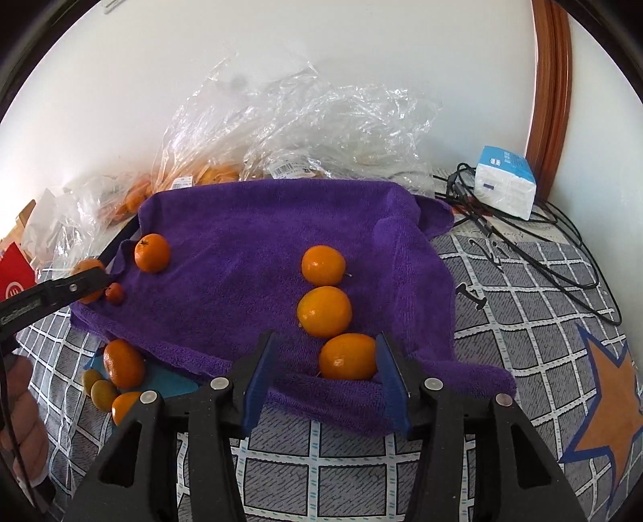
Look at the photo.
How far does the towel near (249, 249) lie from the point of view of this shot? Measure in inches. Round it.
9 inches
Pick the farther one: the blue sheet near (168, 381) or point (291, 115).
Point (291, 115)
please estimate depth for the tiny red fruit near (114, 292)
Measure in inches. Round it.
7 inches
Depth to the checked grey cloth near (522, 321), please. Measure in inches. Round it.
6 inches
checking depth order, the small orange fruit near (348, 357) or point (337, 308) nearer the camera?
The small orange fruit near (348, 357)
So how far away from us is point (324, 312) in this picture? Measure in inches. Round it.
6 inches
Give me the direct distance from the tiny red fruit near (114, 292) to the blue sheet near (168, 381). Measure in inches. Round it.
5 inches
